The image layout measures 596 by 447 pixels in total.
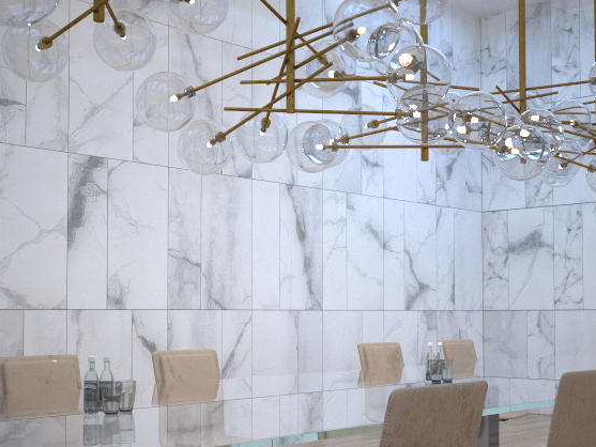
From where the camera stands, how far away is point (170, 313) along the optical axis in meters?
8.29

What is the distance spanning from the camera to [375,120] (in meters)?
5.66

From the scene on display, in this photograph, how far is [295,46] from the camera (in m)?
4.45

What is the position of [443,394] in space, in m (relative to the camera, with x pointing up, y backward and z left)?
(-0.51, -2.79, -0.43)

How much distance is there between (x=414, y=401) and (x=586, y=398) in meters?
1.09

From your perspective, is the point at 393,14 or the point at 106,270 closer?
the point at 393,14

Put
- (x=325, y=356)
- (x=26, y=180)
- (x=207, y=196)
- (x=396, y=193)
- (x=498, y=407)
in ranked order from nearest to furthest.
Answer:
(x=498, y=407)
(x=26, y=180)
(x=207, y=196)
(x=325, y=356)
(x=396, y=193)

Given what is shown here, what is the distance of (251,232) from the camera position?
9059mm

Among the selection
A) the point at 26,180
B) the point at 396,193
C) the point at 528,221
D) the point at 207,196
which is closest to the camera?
the point at 26,180

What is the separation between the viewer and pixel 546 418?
10.7 metres

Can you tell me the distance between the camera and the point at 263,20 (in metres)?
9.37

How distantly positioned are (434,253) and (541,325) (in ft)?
5.16

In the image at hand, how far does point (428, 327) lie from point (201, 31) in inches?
288

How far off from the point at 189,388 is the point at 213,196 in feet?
13.6

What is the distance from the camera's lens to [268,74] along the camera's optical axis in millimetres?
9361

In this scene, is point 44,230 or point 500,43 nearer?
point 44,230

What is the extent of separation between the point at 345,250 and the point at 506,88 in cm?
343

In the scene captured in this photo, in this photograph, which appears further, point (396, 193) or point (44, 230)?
point (396, 193)

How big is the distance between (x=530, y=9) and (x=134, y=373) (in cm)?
686

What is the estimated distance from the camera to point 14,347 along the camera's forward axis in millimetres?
7202

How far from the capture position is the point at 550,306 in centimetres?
1121

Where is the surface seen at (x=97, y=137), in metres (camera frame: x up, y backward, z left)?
(0.70, -7.88, 1.63)

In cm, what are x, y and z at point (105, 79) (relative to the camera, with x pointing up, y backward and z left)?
(118, -798, 159)
